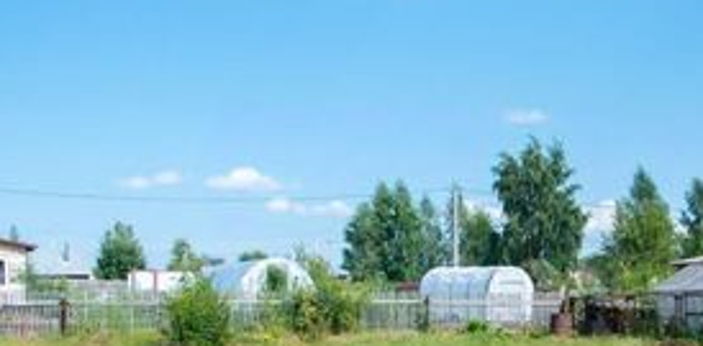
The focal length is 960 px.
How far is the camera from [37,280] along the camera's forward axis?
36448 mm

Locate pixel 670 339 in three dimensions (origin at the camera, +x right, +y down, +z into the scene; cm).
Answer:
(723, 378, 2092)

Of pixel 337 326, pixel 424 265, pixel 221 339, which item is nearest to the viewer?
pixel 221 339

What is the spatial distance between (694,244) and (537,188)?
1122cm

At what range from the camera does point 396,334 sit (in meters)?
24.2

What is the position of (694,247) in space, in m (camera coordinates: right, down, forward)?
(19.08, 4.09, 51.60)

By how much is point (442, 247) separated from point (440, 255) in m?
0.58

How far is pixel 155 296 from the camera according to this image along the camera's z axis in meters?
26.7

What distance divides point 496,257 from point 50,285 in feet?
80.6

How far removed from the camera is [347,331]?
24.7 m

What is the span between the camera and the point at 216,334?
20905mm

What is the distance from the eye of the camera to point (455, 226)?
37486mm

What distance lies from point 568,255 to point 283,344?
94.1 ft

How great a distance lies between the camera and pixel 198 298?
2098 centimetres

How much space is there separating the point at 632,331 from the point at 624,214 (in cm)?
2168

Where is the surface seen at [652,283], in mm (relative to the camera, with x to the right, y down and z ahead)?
(9513, 3467, 29354)

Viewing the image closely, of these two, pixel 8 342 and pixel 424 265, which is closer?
pixel 8 342

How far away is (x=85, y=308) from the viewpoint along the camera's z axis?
25.6 metres

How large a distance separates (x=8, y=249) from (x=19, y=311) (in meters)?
12.6

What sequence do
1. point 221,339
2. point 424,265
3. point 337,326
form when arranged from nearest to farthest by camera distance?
point 221,339, point 337,326, point 424,265

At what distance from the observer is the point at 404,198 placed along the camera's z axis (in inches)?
2235

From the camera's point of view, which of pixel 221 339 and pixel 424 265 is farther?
pixel 424 265
